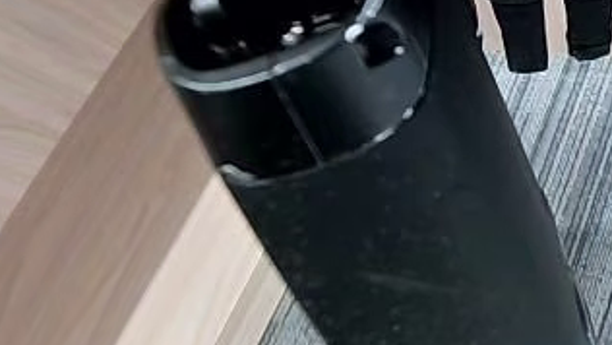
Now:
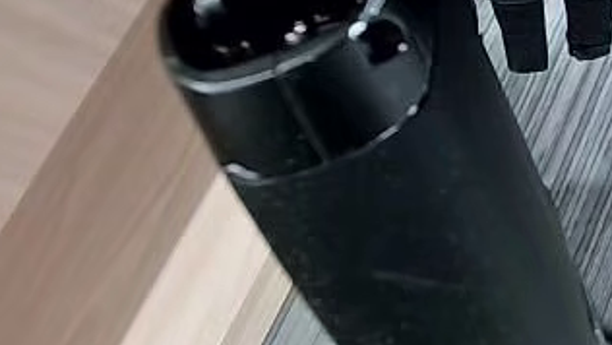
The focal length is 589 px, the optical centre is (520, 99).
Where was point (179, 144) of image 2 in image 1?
[126, 222]
